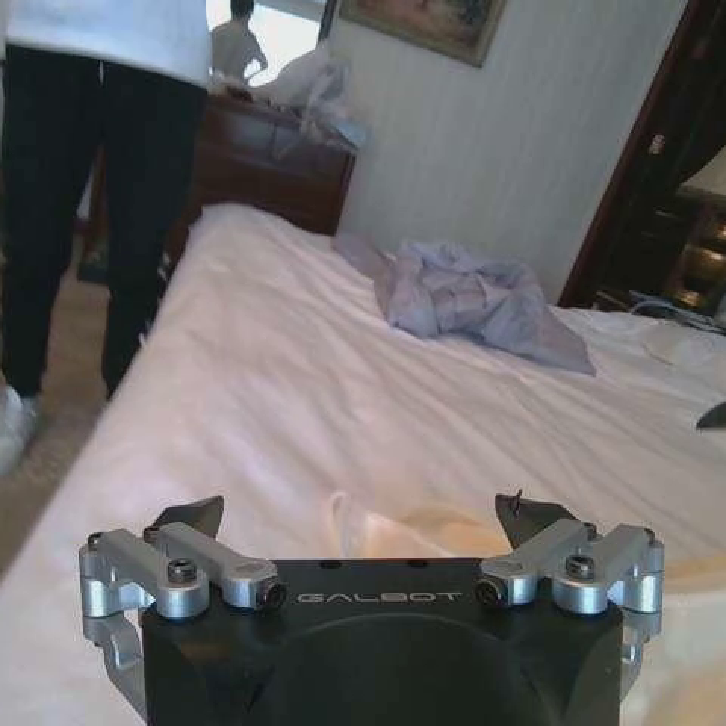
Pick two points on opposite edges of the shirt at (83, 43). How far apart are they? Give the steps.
Physical span ≈ 33.9 cm
Endpoints: (12, 43), (209, 43)
Span in pixels = 209 - 12 = 197 px
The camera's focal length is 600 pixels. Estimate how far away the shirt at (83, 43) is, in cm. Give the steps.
Depth = focal length × physical span / span in pixels = 600 × 33.9 / 197 = 103.2 cm
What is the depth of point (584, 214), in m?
3.521
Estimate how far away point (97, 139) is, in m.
1.139
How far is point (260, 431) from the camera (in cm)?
49.1
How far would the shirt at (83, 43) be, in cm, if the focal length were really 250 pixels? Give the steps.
Depth = focal length × physical span / span in pixels = 250 × 33.9 / 197 = 43.0 cm
